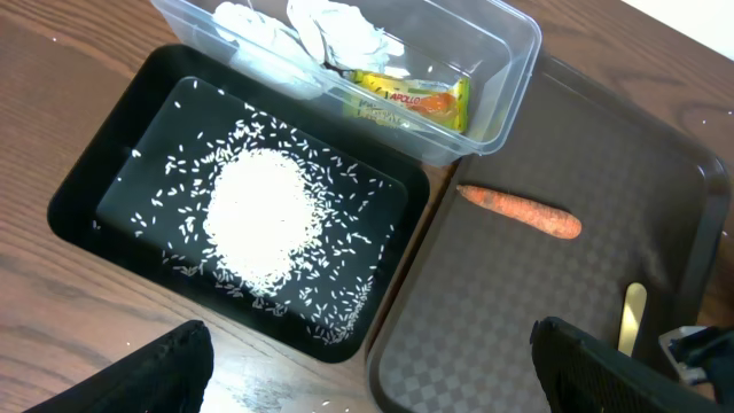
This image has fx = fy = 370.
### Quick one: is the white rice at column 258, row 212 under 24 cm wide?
Yep

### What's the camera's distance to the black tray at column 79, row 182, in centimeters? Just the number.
30.0

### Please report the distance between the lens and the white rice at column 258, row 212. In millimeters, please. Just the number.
346

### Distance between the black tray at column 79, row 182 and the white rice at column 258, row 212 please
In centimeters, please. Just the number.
14.3

